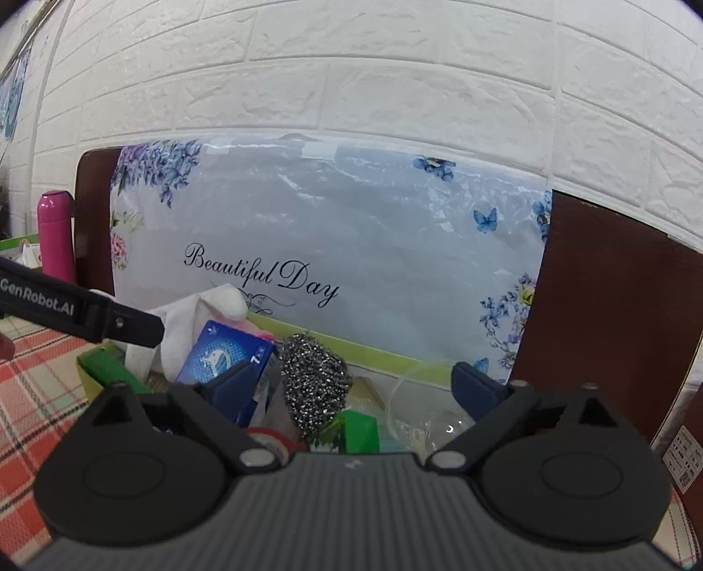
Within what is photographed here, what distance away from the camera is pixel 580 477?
4.2cm

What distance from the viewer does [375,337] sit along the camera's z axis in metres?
0.267

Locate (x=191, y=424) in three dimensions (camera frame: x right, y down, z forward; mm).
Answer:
(-39, 34, 68)

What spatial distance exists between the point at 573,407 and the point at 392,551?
0.206 ft

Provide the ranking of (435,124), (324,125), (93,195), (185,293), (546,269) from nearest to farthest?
(546,269) < (435,124) < (324,125) < (185,293) < (93,195)

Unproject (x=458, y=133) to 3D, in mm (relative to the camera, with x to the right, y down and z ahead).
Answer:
(86, -123, 236)

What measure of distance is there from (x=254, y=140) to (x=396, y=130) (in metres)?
0.129

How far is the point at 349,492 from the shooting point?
48 mm

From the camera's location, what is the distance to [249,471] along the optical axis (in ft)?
0.175

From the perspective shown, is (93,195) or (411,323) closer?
(411,323)

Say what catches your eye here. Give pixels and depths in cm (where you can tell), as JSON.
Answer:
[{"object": "blue packet", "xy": [220, 352], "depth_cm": 20.2}, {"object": "brown headboard", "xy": [615, 286], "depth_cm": 20.0}, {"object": "box", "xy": [352, 347], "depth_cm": 26.5}, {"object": "scrubber", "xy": [314, 378]}]

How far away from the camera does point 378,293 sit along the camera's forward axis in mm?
259

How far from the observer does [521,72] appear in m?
0.204

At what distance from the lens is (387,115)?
0.249 meters

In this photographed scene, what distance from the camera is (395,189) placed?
238 millimetres

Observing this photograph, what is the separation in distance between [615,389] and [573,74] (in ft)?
0.922

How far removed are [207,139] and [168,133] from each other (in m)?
0.087
